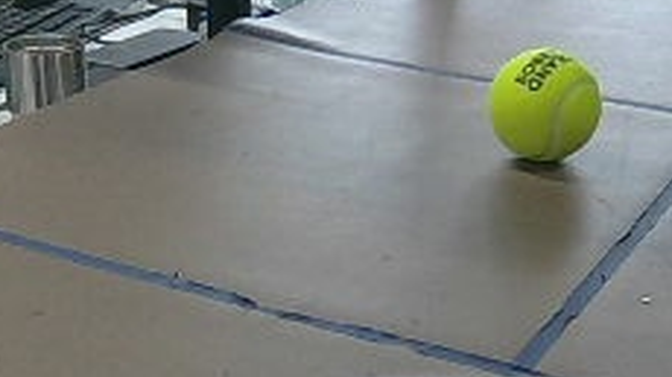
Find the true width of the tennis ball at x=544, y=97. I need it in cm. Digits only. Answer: 6.6
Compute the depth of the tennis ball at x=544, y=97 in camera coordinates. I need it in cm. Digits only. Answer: 78.3
